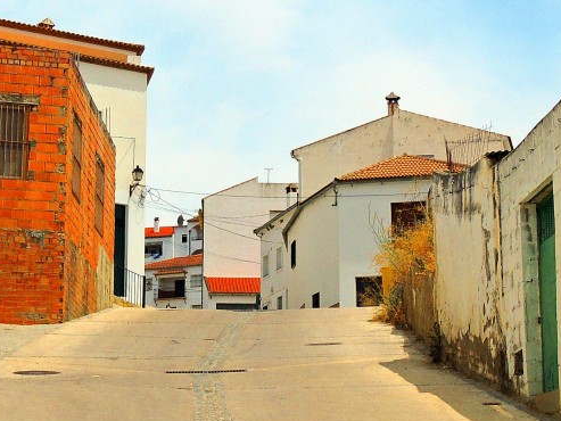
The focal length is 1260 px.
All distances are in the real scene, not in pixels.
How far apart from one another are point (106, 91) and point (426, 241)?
67.8ft

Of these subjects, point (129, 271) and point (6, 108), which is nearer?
point (6, 108)

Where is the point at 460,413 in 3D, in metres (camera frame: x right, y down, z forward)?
(1.87, 2.11, 13.34)

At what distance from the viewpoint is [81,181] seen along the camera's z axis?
24390 mm

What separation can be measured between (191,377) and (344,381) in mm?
1955

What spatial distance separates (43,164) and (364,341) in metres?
6.45

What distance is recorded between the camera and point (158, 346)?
1968cm

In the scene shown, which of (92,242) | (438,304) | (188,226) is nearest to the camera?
(438,304)

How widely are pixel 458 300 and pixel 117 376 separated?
482 cm

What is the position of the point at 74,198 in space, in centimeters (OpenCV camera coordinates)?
(-382, -22, 2319)

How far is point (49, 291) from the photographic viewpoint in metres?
21.9

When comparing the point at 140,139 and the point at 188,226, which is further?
the point at 188,226

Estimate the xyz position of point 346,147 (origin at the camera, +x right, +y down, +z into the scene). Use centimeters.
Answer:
(254, -244, 4866)

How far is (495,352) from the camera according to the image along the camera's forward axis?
50.2ft

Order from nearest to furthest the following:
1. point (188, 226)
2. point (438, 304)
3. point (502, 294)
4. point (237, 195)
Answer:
1. point (502, 294)
2. point (438, 304)
3. point (237, 195)
4. point (188, 226)

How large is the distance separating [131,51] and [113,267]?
37.9 ft

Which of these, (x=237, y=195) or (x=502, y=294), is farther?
(x=237, y=195)

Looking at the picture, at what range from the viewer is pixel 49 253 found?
21836 millimetres

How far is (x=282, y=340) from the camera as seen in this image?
20.8m

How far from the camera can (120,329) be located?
72.3ft

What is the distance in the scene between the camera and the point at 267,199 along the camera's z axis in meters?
60.7

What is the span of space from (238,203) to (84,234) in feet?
118

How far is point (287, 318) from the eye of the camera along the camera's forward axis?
83.5ft
